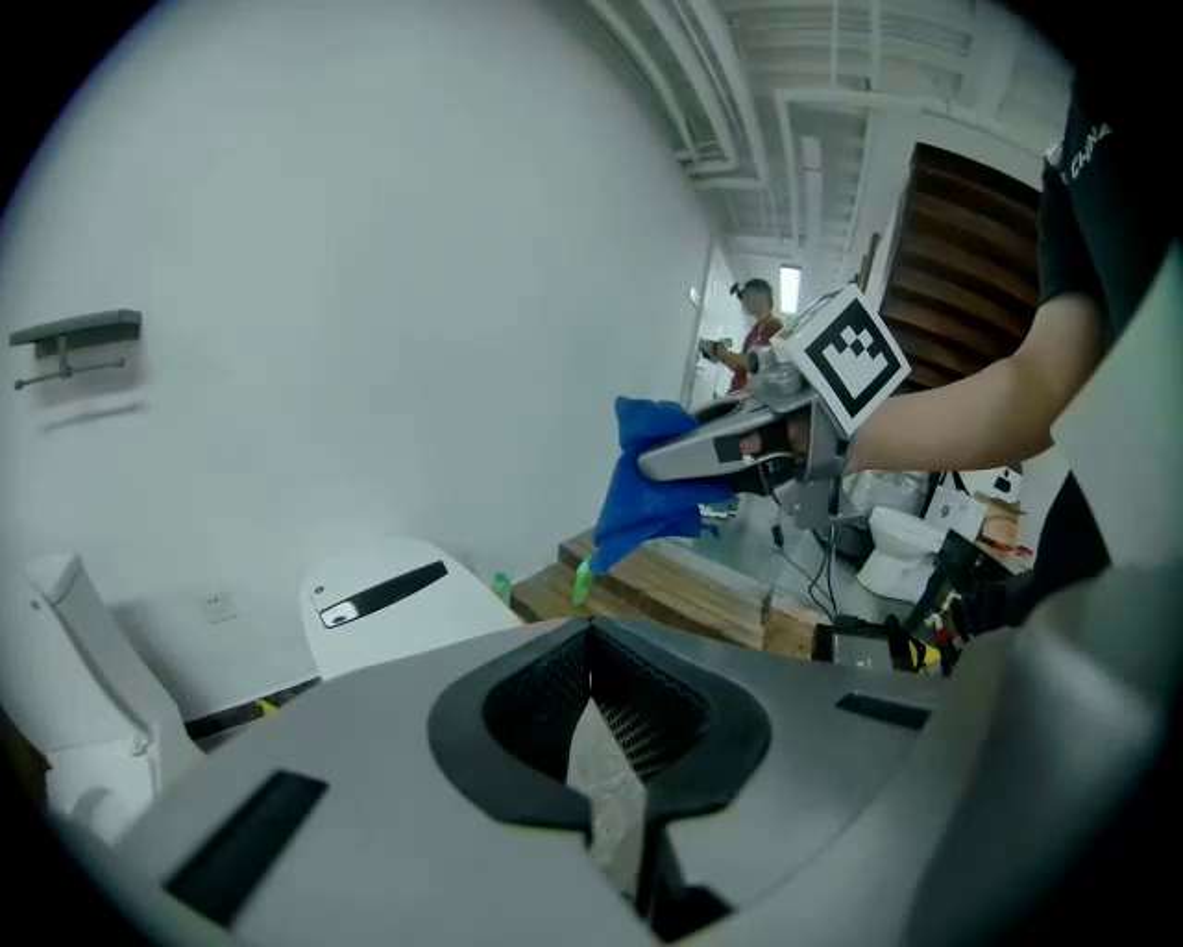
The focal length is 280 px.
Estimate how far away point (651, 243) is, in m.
1.241
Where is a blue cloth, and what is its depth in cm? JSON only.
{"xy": [642, 507], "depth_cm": 21.8}
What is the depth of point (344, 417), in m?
0.525
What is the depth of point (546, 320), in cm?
91.7
